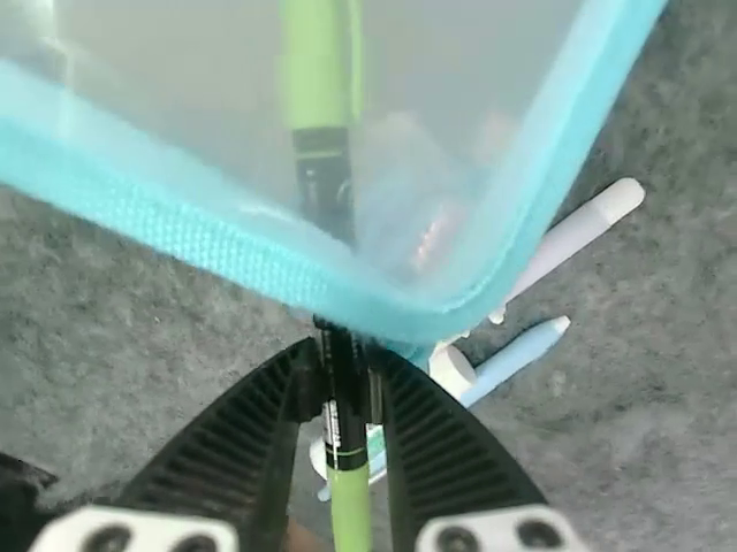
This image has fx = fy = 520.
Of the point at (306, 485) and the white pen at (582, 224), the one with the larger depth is the point at (306, 485).
